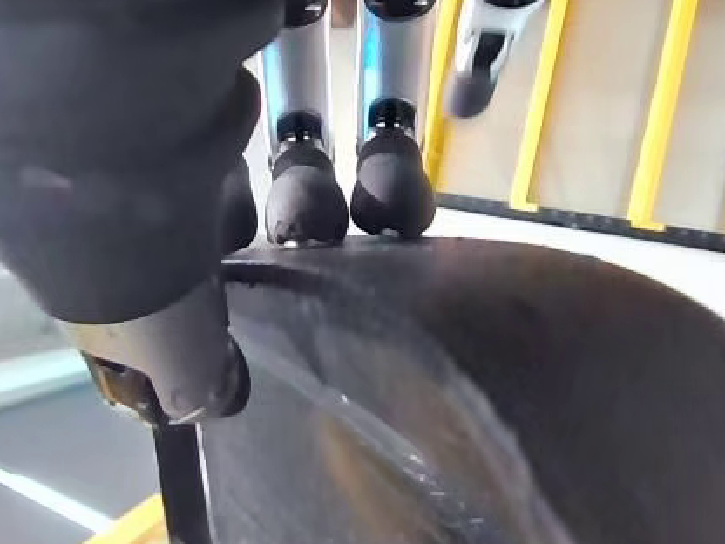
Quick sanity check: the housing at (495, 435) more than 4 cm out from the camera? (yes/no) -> Yes.
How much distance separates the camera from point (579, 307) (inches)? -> That's 3.7 in.
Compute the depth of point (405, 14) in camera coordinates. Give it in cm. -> Estimated at 13.8 cm.
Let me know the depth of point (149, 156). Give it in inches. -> I'd estimate 2.3 in.
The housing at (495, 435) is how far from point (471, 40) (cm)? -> They're about 10.7 cm apart.
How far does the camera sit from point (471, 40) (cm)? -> 14.2 cm, roughly.
